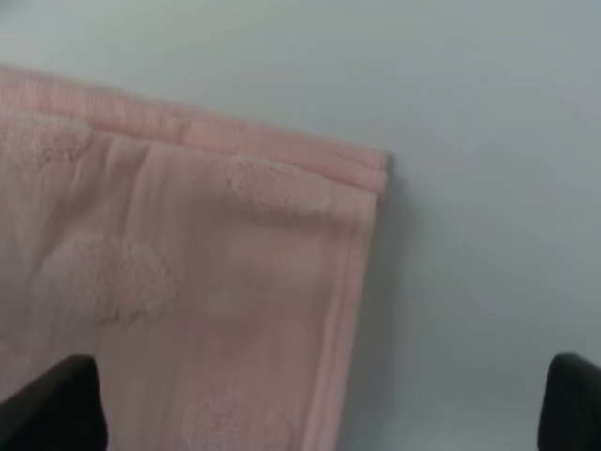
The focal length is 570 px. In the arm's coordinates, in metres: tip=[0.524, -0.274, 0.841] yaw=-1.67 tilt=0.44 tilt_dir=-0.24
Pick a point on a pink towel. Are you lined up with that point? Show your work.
Pink towel: pixel (184, 246)
Going straight down, the gripper lands at: (286, 318)
Gap right in the picture ≈ -0.036 m
Gap up in the picture ≈ 0.026 m
Picture right, in the arm's axes = (cos(yaw), sin(yaw)) = (cos(-1.67), sin(-1.67)) = (-0.099, -0.995)
Picture up, in the arm's axes = (-sin(yaw), cos(yaw)) = (0.995, -0.099)
Move = gap right × picture right + gap up × picture up = -0.036 × (-0.099, -0.995) + 0.026 × (0.995, -0.099) = (0.029, 0.033) m
Goal = tip + move = (0.524, -0.274) + (0.029, 0.033) = (0.553, -0.241) m
Length of the move = √(0.029² + 0.033²) = 0.044 m
Lined up (within 0.02 m)? 0.044 ≥ 0.02, so no
